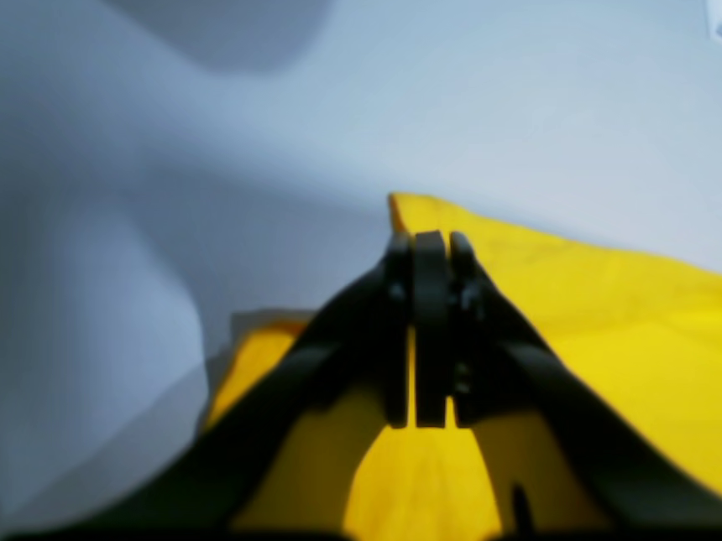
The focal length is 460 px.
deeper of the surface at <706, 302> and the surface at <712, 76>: the surface at <712, 76>
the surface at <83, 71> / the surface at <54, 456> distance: 18 cm
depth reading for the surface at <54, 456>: 20 cm
